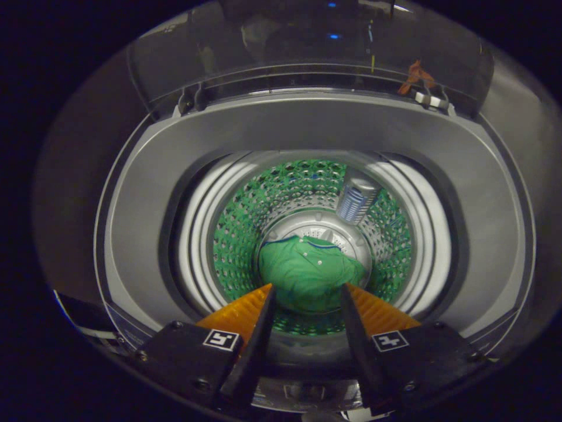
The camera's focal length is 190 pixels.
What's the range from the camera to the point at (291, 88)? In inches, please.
5.0 in or so.
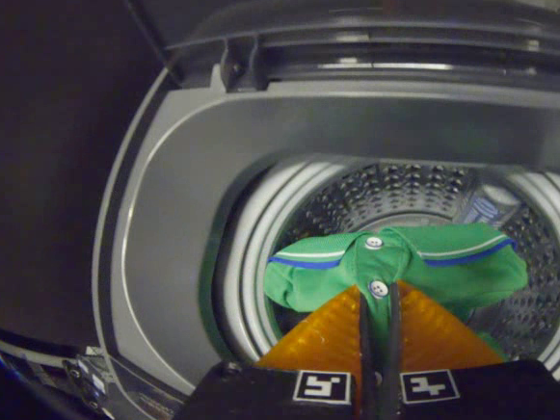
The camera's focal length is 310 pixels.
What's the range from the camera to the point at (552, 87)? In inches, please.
3.8 in or so.
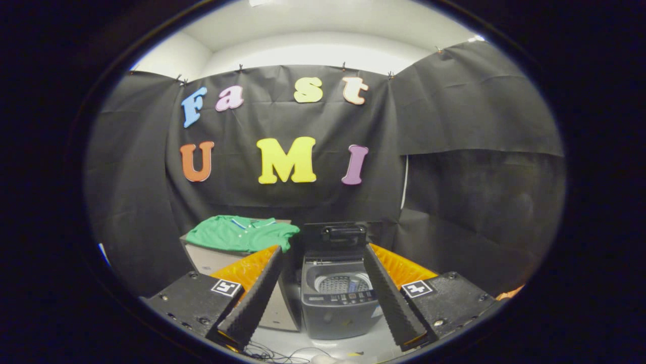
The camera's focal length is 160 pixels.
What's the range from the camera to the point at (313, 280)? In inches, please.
24.6 in or so.
